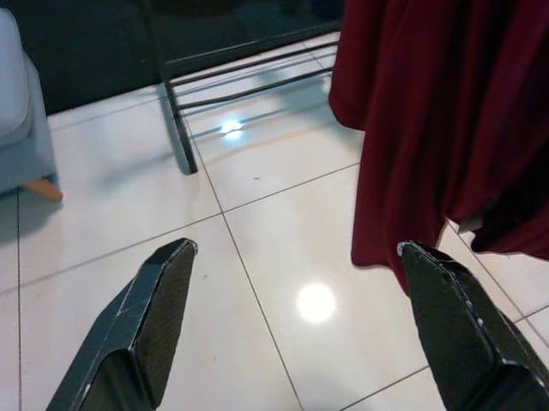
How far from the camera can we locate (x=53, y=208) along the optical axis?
3.192ft

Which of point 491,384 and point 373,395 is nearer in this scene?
point 491,384

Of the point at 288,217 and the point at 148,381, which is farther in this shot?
the point at 288,217

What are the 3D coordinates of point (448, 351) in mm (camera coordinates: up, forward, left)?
(-34, 80, -40)

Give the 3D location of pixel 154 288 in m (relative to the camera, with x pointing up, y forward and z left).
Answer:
(-0.019, 0.078, 0.028)

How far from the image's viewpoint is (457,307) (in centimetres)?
7.8

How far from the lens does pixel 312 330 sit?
0.800 metres

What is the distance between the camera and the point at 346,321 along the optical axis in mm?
811

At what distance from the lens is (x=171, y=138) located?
1.113 m

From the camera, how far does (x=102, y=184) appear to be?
39.95 inches

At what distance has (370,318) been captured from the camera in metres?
0.814

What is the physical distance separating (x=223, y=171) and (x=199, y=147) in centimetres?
12.7

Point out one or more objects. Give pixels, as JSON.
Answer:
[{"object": "garment", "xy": [428, 120]}]

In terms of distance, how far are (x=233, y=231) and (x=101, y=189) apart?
0.418 meters

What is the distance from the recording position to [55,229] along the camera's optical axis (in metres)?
0.937

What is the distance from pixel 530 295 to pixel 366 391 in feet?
1.583

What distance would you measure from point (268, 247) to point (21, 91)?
27.47 inches

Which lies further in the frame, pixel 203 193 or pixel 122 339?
pixel 203 193
